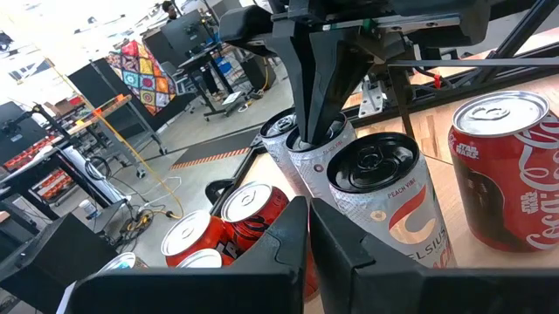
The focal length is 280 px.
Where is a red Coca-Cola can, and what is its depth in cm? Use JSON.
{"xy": [506, 166], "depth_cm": 18.5}
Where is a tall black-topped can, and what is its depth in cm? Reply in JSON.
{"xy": [383, 188], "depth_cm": 14.6}
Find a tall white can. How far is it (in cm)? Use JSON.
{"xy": [290, 150], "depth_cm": 22.4}
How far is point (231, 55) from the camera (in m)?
4.76
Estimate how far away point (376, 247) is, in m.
0.07
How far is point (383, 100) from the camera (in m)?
0.59
